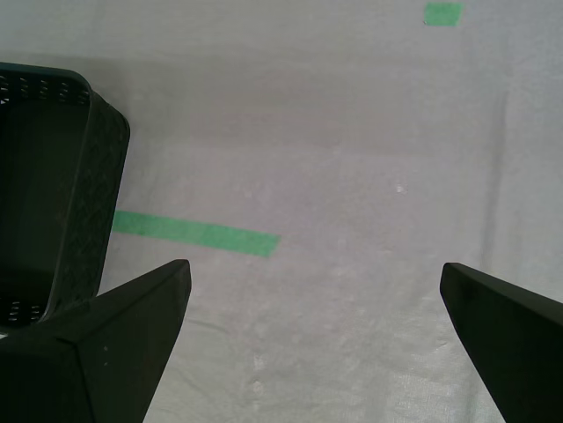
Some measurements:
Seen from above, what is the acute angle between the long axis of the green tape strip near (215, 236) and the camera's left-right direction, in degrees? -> 9
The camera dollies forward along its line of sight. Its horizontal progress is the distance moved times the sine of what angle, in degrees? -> 9
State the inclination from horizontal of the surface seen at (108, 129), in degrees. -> 85
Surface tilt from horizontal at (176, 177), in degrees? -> 0
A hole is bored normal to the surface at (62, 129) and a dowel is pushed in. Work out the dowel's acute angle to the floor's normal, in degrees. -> 1
